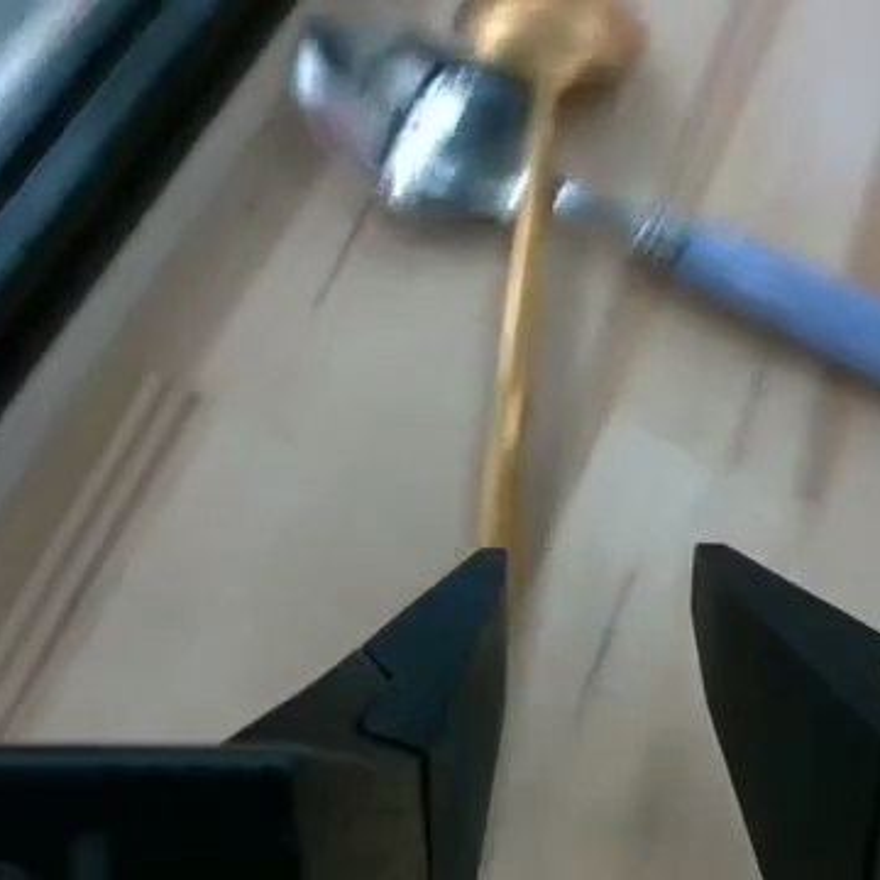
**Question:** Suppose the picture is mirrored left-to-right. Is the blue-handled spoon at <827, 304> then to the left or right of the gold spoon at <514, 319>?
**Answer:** left

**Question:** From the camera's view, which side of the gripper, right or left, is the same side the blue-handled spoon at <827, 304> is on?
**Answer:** right

